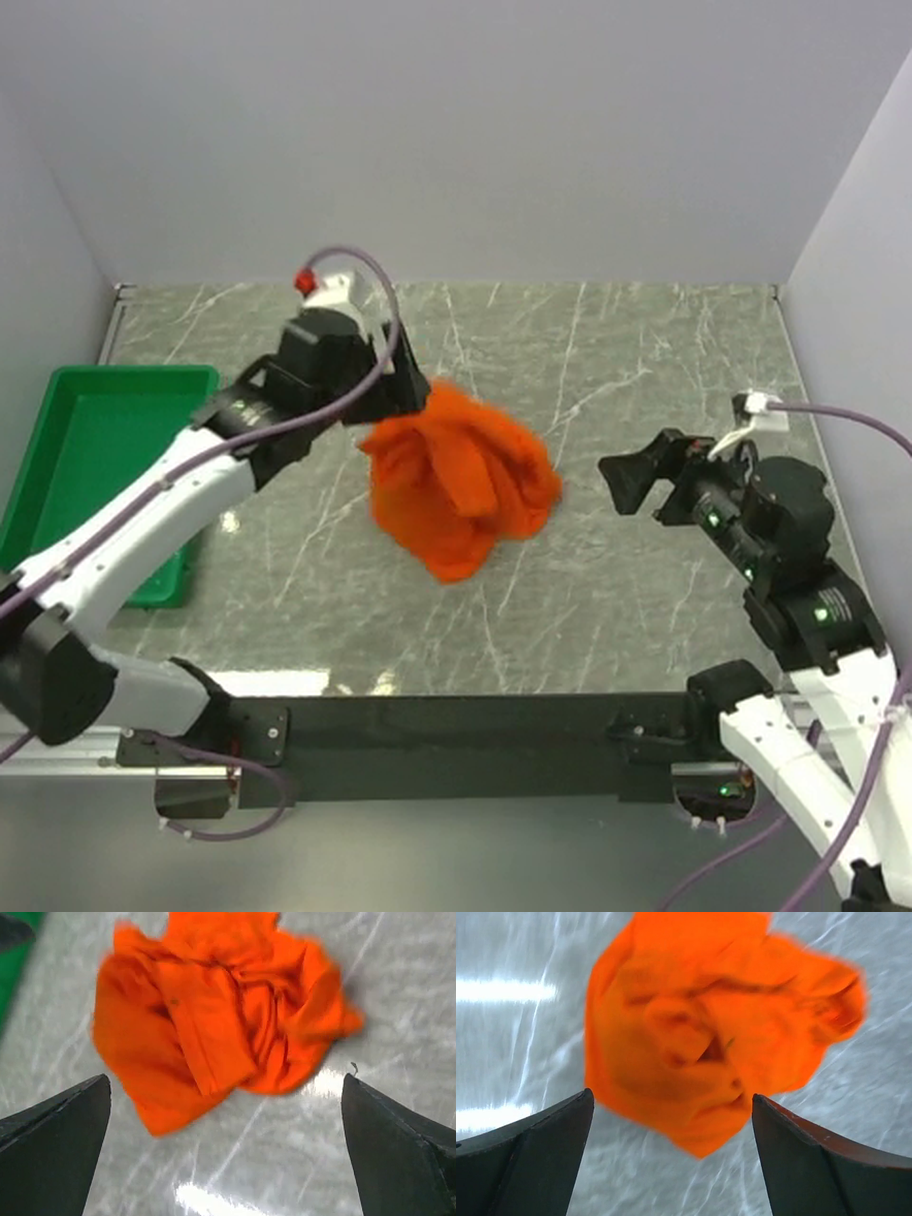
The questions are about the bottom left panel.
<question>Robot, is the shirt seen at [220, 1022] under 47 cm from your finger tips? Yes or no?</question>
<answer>Yes.</answer>
